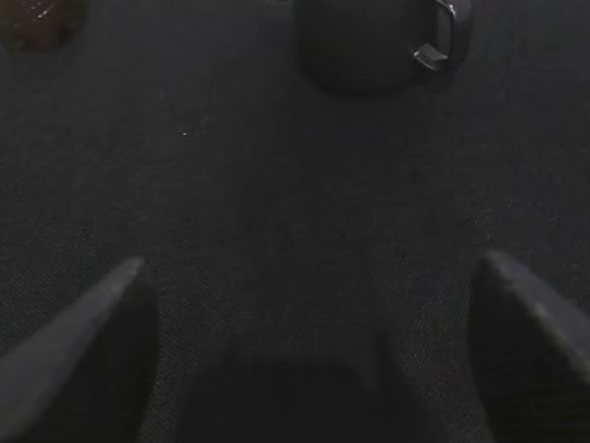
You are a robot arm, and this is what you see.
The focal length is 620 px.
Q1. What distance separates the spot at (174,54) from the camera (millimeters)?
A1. I'd estimate 365 mm.

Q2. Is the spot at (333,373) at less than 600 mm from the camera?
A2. yes

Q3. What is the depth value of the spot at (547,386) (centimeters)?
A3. That's 8.7 cm.

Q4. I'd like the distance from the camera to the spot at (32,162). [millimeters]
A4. About 333 mm from the camera.

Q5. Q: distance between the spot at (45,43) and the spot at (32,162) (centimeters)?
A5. 8.8 cm or so.

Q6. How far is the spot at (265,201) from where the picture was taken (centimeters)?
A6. Approximately 30.4 cm.

